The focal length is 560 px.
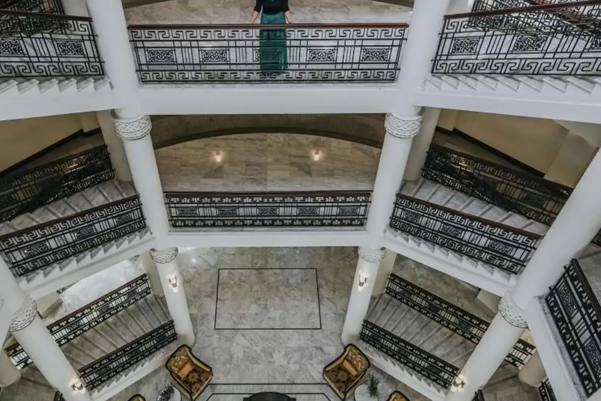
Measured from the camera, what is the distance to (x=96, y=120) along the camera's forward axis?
34.2 feet

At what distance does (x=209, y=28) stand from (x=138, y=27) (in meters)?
0.79

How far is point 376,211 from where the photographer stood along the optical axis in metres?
8.27

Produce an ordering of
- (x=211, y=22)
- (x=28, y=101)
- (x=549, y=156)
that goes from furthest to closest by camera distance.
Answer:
(x=549, y=156)
(x=211, y=22)
(x=28, y=101)

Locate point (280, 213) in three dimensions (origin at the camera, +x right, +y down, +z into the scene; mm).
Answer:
(-332, 184, 8452)

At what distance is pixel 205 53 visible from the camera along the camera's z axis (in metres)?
6.30

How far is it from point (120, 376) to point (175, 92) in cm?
625

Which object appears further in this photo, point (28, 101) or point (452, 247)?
point (452, 247)

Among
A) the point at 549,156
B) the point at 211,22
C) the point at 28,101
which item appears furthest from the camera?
the point at 549,156

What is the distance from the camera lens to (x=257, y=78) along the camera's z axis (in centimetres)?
652

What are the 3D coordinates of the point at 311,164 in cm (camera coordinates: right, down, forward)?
(16, -64, 963)

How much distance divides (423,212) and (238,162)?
3.27 metres

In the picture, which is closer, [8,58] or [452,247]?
[8,58]

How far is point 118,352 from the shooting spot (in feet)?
33.2

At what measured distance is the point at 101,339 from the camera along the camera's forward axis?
10576 mm

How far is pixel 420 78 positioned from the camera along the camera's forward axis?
21.1 feet

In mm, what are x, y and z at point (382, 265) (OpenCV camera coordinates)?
(1522, 1220, 10917)

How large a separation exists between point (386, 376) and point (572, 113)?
7.14m

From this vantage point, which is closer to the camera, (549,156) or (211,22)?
(211,22)

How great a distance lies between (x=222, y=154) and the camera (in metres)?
9.79

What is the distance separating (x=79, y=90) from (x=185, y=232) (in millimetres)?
3144

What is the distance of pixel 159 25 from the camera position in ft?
19.7

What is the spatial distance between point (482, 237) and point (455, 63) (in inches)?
101
